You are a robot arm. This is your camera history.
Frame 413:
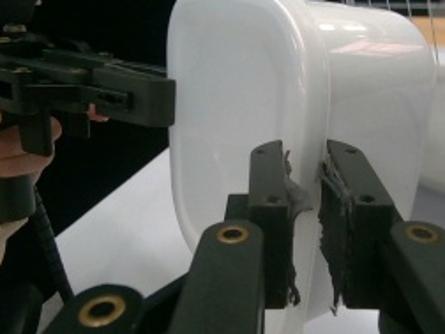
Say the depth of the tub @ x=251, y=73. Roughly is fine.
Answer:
146mm
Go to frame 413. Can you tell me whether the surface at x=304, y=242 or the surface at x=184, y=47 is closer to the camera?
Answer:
the surface at x=304, y=242
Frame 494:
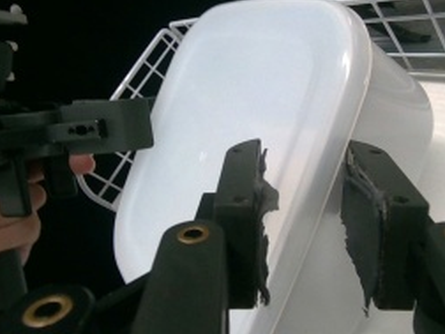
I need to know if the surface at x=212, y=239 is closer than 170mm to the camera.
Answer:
yes
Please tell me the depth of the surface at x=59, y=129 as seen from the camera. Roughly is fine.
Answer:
178mm
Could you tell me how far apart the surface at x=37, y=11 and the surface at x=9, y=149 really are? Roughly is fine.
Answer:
663mm
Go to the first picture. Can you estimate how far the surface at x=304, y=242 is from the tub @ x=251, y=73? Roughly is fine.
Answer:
68mm
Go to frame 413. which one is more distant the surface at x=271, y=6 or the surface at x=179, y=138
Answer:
the surface at x=179, y=138
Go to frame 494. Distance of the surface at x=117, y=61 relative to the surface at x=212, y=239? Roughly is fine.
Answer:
800mm
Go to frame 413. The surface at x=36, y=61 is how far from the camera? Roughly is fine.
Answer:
203mm
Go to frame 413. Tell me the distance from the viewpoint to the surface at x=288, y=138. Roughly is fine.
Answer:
122mm
